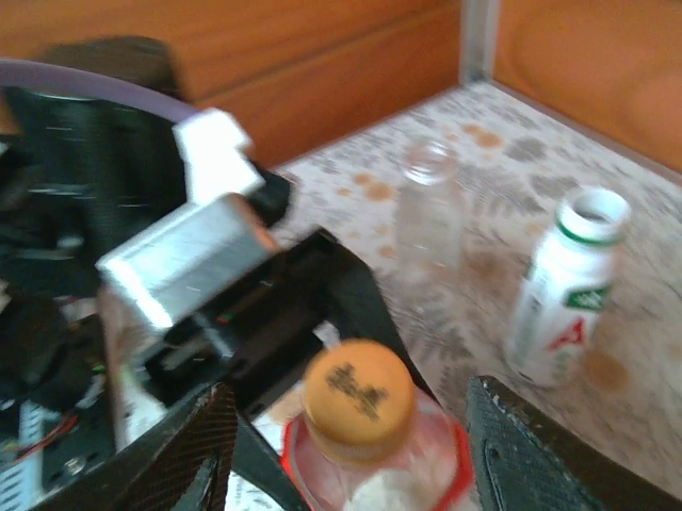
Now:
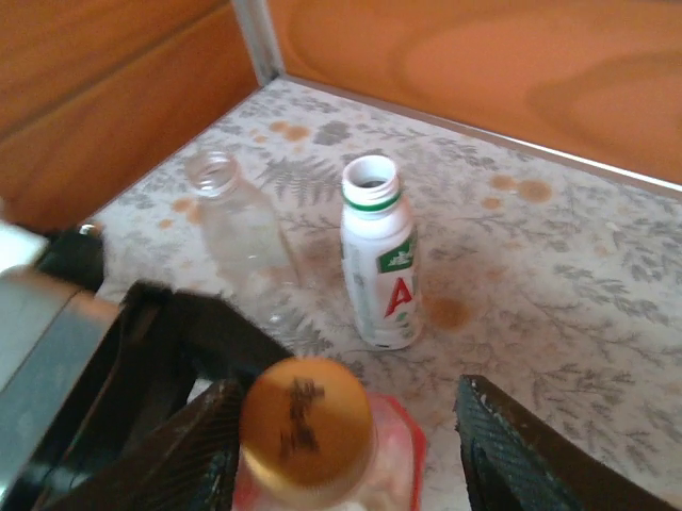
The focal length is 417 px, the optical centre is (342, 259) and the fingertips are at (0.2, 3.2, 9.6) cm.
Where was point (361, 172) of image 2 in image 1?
[589, 204]
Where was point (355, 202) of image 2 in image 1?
[569, 230]
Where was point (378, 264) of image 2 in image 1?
[565, 297]
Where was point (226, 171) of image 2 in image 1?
[445, 165]
